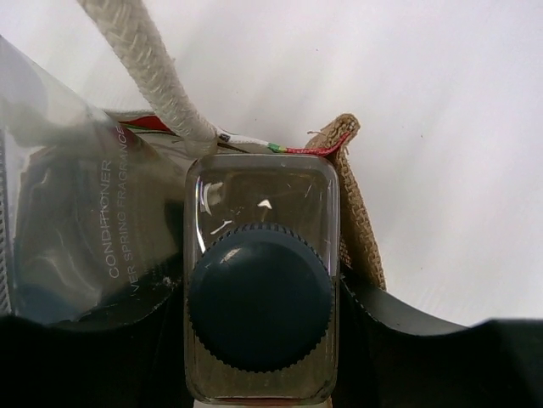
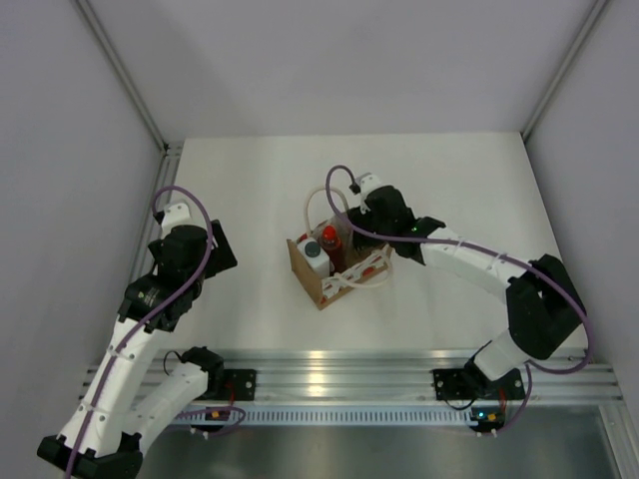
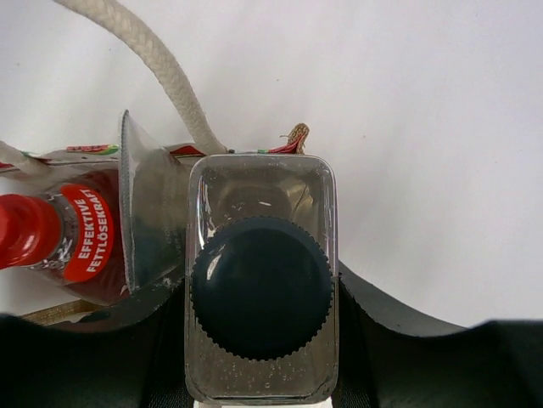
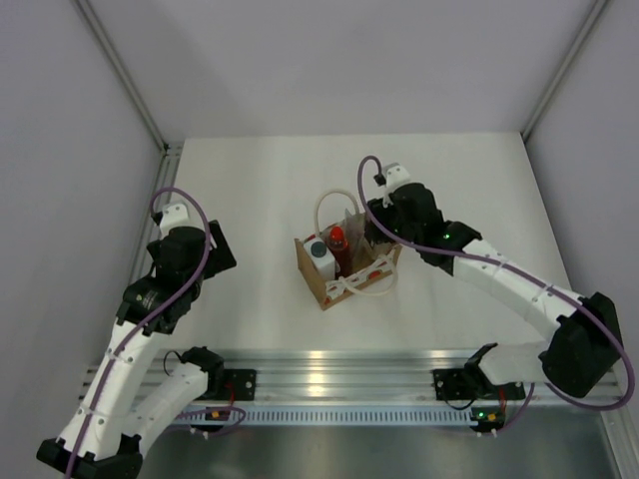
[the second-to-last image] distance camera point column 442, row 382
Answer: around 45 mm
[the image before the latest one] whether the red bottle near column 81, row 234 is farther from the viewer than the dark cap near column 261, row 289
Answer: yes
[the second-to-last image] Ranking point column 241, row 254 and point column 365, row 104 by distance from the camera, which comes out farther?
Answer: point column 365, row 104
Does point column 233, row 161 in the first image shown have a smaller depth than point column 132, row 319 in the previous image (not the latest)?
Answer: no
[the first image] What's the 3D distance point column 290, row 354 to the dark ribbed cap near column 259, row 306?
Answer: around 13 mm
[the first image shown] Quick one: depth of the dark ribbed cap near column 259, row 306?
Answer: around 78 mm
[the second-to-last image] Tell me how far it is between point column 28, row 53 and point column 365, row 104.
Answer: around 358 mm
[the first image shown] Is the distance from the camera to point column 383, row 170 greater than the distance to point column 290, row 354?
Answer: yes
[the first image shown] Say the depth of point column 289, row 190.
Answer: around 99 mm
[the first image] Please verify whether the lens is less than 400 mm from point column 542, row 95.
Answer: yes
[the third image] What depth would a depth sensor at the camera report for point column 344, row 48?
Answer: around 343 mm
